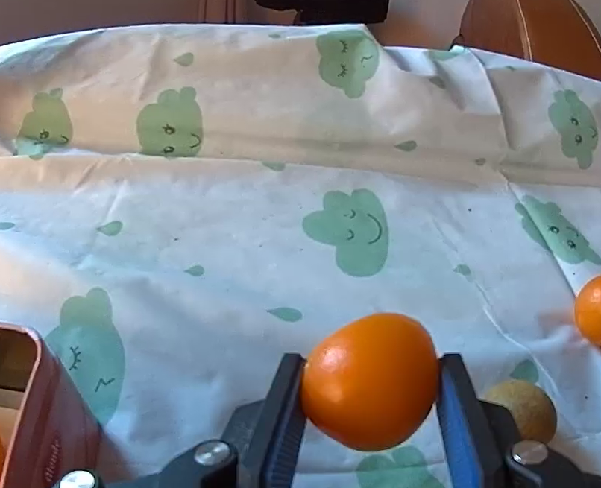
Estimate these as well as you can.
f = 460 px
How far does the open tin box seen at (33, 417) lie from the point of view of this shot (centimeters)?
About 9.9cm from the camera.
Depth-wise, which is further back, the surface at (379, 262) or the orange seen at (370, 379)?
the surface at (379, 262)
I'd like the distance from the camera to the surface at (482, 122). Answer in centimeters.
Close to 27.9cm.
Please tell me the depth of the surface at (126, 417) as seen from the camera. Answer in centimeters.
Somewhere near 14.4cm.
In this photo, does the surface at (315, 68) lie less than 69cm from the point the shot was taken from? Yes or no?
Yes
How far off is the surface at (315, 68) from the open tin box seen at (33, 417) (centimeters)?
That's roughly 25.9cm.
